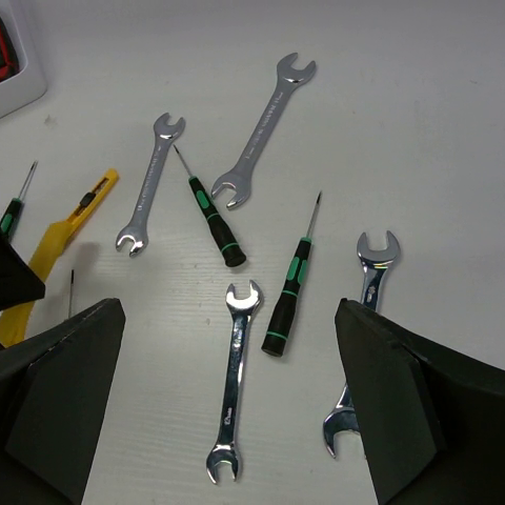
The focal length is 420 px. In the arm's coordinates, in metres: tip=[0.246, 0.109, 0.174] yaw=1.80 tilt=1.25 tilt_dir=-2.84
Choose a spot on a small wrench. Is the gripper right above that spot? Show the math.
Small wrench: pixel (233, 384)
Going straight down, the gripper lands at: (278, 367)
Error right in the picture ≈ -0.035 m
Error up in the picture ≈ -0.012 m
Picture right, in the arm's axes = (cos(yaw), sin(yaw)) = (cos(1.80), sin(1.80)) = (-0.227, 0.974)
Picture up, in the arm's axes = (-sin(yaw), cos(yaw)) = (-0.974, -0.227)
Move = error right × picture right + error up × picture up = -0.035 × (-0.227, 0.974) + (-0.012) × (-0.974, -0.227) = (0.020, -0.031) m
Goal = tip + move = (0.246, 0.109) + (0.020, -0.031) = (0.266, 0.078) m
Length of the move = √(0.020² + (-0.031)²) = 0.037 m
Lined up (within 0.02 m)? 0.037 ≥ 0.02, so no
